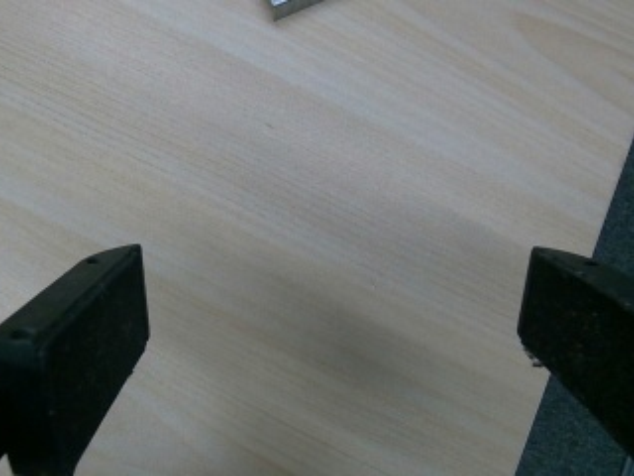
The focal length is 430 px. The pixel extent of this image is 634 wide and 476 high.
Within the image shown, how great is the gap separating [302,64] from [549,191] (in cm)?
10.0

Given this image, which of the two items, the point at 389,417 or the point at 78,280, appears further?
the point at 389,417

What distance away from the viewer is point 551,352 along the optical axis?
0.09 m

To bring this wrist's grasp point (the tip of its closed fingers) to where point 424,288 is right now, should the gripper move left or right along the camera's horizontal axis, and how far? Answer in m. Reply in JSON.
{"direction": "right", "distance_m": 0.034}

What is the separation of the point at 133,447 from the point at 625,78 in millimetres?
219

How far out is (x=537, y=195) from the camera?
15.8cm

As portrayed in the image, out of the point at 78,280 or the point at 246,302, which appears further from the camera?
the point at 246,302

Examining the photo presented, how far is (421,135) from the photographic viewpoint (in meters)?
0.16

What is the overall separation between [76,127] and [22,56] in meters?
0.03

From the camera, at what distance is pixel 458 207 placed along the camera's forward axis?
0.15 m

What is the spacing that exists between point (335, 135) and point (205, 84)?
0.05 meters

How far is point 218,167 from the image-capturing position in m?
0.15

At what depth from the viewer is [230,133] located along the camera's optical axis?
5.89 inches

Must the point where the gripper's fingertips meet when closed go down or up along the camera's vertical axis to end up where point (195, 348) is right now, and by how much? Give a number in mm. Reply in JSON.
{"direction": "down", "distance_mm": 29}

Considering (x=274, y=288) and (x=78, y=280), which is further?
(x=274, y=288)

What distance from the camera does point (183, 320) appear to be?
0.14 m

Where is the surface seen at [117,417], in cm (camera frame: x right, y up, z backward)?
(-6.3, -5.7, -13.3)

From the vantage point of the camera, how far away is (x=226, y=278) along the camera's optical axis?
14.2 cm

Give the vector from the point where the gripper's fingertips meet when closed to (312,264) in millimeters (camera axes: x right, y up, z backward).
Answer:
(-5, -3, -33)

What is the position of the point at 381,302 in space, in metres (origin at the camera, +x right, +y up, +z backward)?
(0.021, -0.022, -0.147)

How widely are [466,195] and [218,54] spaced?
0.10m

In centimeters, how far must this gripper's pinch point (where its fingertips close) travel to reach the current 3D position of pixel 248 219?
4.4

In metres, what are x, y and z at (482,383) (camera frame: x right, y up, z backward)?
(0.055, -0.049, -0.146)

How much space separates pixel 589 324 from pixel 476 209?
0.08m

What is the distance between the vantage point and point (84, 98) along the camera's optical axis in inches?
5.76
